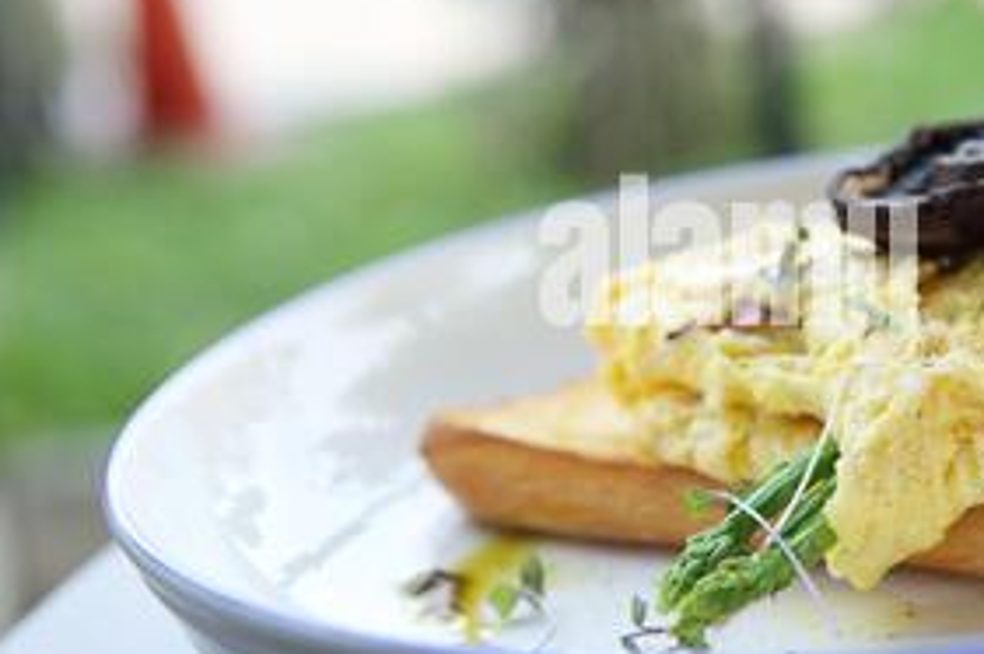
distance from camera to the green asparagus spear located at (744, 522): 496 millimeters
